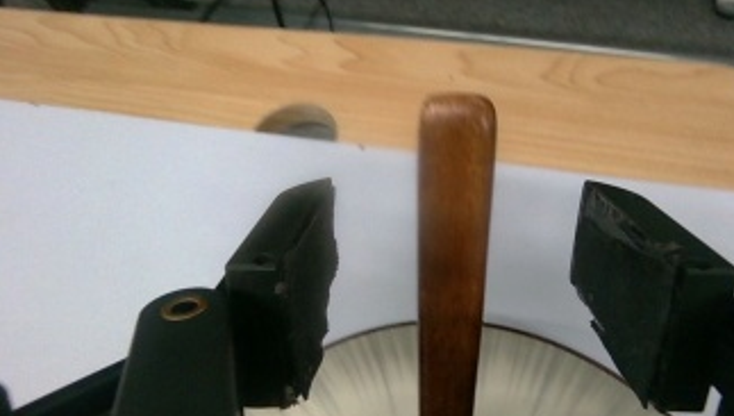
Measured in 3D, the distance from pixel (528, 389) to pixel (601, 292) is 8 cm.
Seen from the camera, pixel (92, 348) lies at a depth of 22 cm.
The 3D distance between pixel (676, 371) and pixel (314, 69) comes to 28 cm.
